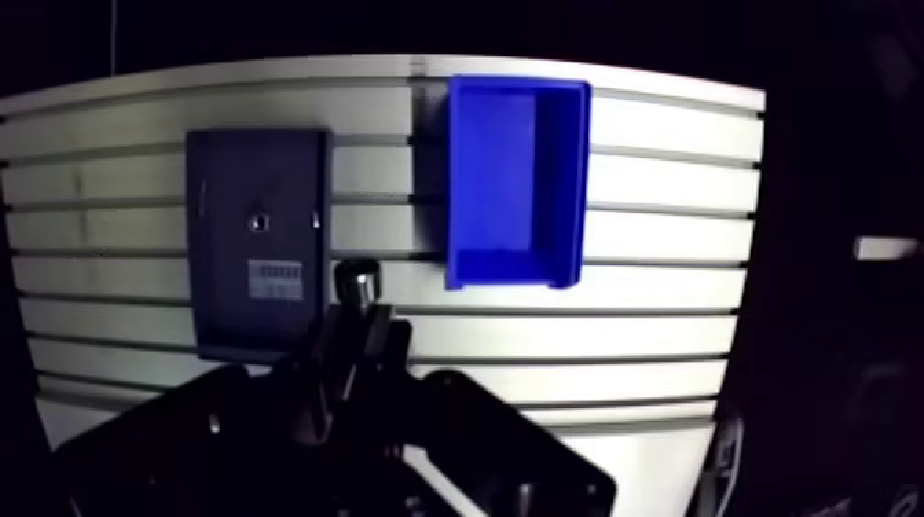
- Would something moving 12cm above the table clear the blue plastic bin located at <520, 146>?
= Yes
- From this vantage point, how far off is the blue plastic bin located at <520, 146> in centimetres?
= 43.6
